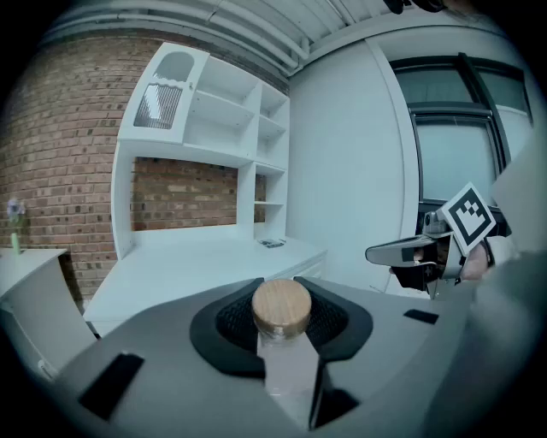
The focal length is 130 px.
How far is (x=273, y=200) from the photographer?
1.030m

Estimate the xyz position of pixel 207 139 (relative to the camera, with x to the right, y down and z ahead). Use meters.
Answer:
(-0.450, -0.530, 0.728)

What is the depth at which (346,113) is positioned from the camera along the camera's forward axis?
2.224ft

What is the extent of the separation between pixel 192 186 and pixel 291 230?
832mm

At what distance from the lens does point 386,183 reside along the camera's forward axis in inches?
22.52

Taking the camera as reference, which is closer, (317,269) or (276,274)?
(276,274)

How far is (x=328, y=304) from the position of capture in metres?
0.064

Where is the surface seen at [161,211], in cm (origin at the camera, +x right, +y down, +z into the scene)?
(-71.2, -4.1, 66.5)

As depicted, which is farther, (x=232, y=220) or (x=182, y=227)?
(x=232, y=220)

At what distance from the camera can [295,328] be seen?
0.214 ft

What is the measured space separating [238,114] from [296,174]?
0.625 meters

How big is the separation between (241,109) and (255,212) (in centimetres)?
79.5

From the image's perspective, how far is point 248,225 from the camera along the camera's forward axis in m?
0.818

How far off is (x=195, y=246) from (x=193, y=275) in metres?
0.307

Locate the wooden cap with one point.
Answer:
[281, 307]

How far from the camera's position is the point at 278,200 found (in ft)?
3.242

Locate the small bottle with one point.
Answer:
[286, 364]

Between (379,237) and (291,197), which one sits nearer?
(379,237)

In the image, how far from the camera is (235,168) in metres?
0.967
